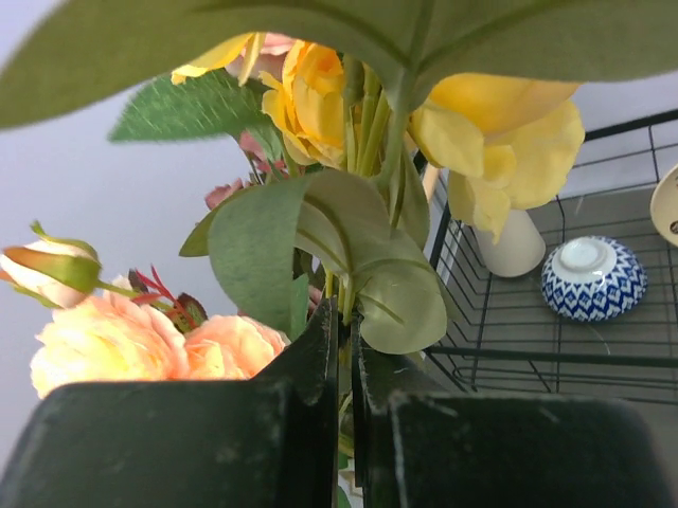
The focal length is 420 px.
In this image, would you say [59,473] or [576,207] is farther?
[576,207]

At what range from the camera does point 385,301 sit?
115 millimetres

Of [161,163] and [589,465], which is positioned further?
[161,163]

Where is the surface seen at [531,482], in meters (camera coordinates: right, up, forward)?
(0.013, -0.016, 0.029)

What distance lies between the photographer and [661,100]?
0.541 m

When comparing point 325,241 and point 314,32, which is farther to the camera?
point 325,241

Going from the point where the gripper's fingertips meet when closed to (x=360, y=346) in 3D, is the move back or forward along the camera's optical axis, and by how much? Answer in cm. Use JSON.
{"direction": "back", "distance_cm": 5.2}

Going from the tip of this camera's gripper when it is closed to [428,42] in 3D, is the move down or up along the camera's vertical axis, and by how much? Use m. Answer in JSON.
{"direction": "up", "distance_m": 0.058}

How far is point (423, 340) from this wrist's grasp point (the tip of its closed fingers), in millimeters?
42

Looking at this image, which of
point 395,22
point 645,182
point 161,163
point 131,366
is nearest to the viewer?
point 395,22

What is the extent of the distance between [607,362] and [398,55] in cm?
35.3

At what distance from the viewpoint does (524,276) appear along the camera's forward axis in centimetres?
58.4

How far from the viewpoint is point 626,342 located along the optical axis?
0.456 metres

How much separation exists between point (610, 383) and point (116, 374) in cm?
47.9

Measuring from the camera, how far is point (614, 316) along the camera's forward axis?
1.562ft

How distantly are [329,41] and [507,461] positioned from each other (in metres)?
0.074

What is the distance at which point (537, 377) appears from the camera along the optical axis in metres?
0.489

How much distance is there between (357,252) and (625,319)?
488mm

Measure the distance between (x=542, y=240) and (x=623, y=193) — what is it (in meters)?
0.132

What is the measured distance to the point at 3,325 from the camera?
27.9 cm

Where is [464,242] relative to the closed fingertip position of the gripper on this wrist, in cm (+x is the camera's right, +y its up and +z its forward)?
(18.5, 3.7, 49.0)

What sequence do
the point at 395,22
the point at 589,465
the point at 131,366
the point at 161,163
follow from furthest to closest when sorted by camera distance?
1. the point at 161,163
2. the point at 131,366
3. the point at 395,22
4. the point at 589,465

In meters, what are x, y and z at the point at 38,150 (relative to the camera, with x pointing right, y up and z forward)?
(-0.228, 0.078, 0.305)

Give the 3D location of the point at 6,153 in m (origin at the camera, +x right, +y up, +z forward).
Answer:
(-0.239, 0.072, 0.290)

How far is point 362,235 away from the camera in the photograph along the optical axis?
109 millimetres

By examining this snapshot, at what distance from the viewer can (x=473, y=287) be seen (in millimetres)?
610

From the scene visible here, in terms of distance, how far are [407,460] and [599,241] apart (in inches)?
21.59
